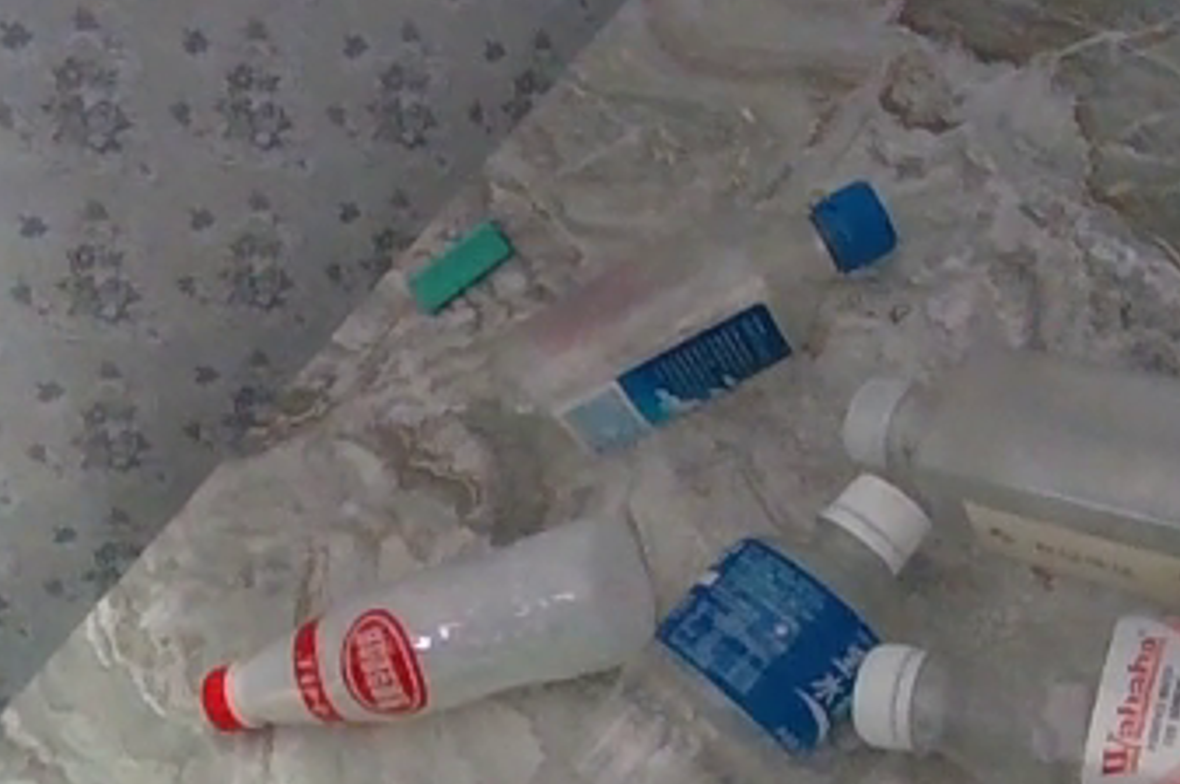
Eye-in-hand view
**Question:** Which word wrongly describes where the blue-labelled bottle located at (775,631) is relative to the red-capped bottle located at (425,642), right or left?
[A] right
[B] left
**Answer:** [B] left

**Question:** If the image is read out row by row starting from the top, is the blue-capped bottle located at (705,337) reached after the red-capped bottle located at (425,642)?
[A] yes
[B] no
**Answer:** [B] no

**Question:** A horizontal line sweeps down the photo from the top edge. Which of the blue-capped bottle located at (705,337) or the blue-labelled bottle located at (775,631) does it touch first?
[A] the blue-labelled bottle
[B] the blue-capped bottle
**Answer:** [B] the blue-capped bottle

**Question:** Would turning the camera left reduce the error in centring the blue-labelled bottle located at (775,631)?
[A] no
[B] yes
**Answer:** [A] no

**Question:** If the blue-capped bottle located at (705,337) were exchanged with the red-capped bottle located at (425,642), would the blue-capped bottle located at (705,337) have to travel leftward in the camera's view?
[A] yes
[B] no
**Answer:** [A] yes

